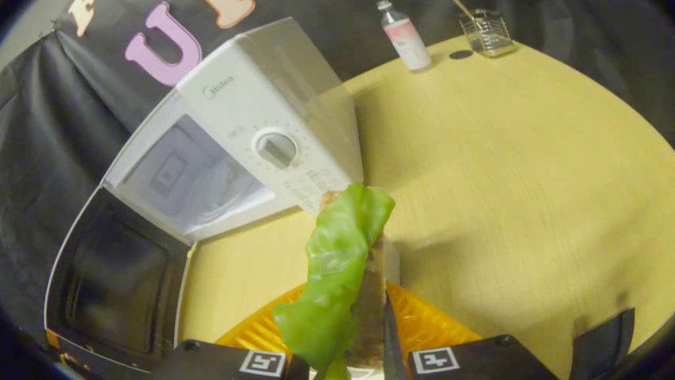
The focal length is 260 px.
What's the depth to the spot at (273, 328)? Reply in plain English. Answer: I'd estimate 9.2 cm.
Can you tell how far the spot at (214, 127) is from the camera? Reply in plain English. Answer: The camera is 22.7 cm from the spot at (214, 127).
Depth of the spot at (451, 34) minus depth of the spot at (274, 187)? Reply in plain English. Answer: 18.8 cm behind.
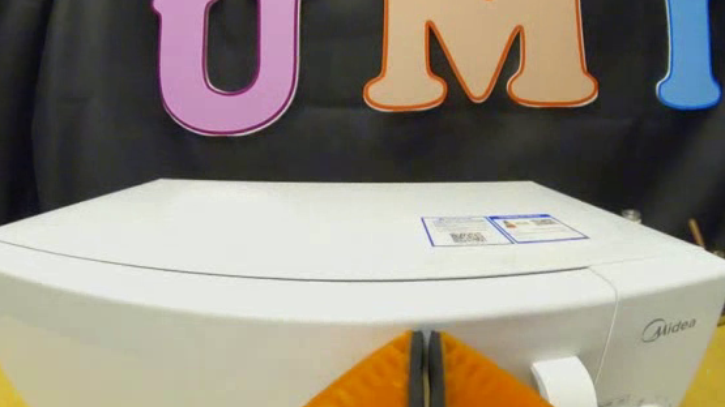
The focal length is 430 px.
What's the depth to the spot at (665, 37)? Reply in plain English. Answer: I'd estimate 48.0 cm.
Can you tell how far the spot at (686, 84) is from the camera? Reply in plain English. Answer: The camera is 49.0 cm from the spot at (686, 84).
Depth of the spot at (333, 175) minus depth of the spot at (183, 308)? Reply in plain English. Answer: 46.0 cm behind.
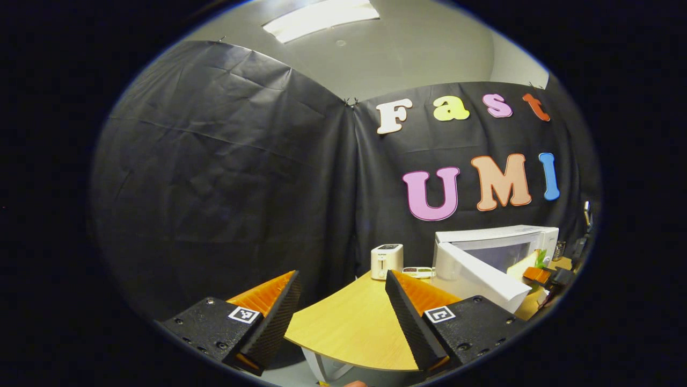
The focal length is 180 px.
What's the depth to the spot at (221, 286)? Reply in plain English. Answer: I'd estimate 36.1 cm.
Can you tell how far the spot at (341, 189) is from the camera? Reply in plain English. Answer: The camera is 91.9 cm from the spot at (341, 189).
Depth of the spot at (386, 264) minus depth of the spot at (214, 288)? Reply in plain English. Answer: 32.7 cm behind.
